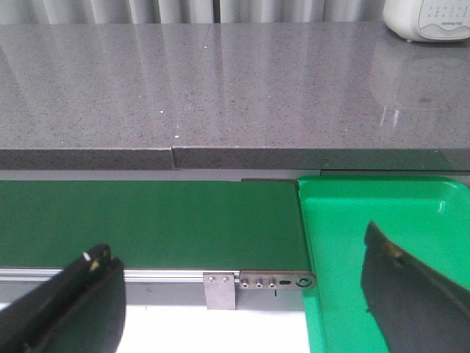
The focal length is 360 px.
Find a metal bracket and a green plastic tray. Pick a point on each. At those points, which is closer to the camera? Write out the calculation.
Metal bracket: pixel (219, 283), depth: about 39.3 cm
Green plastic tray: pixel (421, 212), depth: about 54.4 cm
Comparison: 39.3 < 54.4
Answer: metal bracket
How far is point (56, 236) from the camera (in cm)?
42.8
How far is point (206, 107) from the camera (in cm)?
62.3
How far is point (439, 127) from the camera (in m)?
0.553
